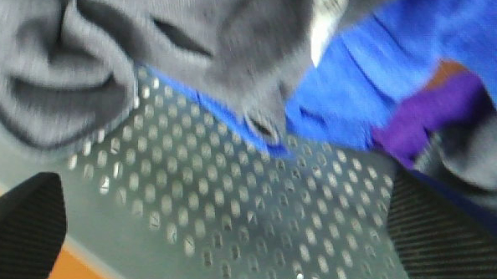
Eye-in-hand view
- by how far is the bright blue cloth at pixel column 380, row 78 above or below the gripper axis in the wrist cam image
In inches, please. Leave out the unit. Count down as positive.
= -0.4
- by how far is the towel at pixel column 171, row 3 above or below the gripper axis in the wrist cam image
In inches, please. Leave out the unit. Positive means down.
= -1.6
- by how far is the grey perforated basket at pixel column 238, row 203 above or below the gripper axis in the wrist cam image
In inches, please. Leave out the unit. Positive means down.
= +2.4
